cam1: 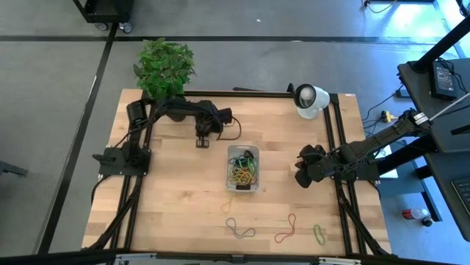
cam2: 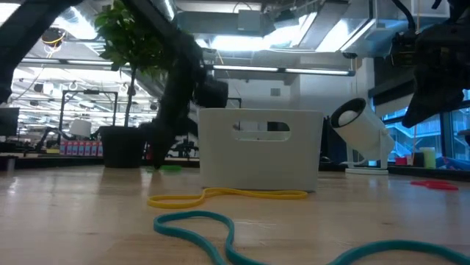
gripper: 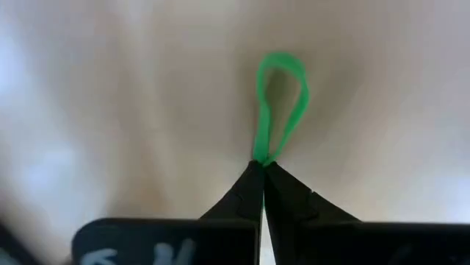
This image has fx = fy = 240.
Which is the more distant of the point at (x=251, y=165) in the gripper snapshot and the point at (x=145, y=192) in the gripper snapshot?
the point at (x=145, y=192) in the gripper snapshot
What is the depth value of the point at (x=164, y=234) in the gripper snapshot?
0.035m
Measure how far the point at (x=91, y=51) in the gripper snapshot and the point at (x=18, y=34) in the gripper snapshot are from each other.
0.028m
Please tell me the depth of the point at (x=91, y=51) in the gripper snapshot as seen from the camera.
0.085m
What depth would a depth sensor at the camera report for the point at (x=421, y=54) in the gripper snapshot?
0.067m
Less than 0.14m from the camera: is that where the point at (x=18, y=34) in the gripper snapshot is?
yes
